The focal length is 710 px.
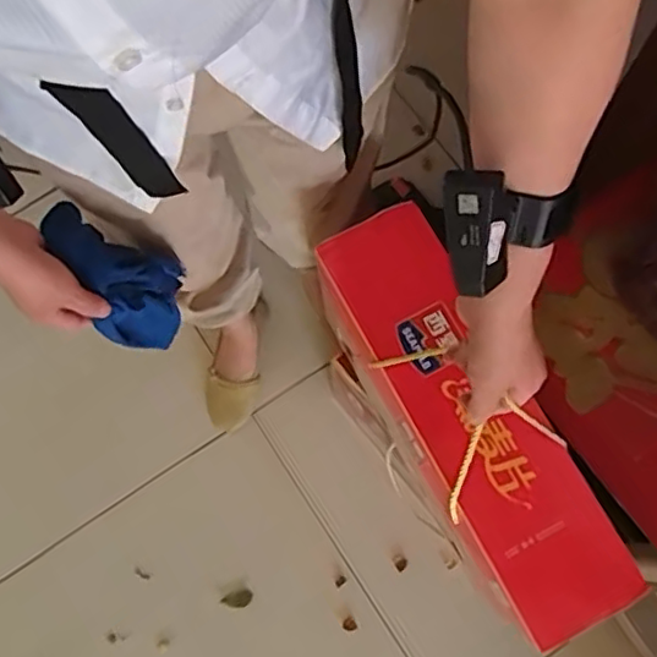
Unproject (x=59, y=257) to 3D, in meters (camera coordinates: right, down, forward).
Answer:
(-0.227, -0.060, 0.595)

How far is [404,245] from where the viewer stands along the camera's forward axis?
27.37 inches

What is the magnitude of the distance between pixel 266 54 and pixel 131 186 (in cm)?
18.8

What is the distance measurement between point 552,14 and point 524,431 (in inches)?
16.32

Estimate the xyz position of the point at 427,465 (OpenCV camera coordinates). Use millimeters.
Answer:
(93, 129, 674)

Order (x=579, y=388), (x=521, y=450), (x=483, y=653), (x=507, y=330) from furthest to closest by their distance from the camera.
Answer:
(x=483, y=653) > (x=579, y=388) > (x=521, y=450) > (x=507, y=330)

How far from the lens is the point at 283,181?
2.417 ft

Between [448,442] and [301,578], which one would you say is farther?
[301,578]

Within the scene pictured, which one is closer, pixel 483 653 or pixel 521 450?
pixel 521 450

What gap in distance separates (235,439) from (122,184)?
787 mm

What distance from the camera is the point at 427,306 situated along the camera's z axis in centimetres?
68.5

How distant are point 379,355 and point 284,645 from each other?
0.712 meters

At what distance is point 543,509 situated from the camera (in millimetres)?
640

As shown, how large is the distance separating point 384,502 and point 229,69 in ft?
3.074

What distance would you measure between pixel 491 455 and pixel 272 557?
2.242 ft

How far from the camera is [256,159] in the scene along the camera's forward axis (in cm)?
73.1

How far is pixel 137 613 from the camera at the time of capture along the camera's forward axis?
1217 mm

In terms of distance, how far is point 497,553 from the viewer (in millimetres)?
636

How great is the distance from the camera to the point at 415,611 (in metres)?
1.173

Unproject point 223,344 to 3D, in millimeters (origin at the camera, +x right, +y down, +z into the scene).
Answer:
(-189, 28, 1271)

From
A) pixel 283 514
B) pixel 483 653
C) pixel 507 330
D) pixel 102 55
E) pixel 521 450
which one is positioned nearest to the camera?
pixel 102 55

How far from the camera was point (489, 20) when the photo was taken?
34.7 cm
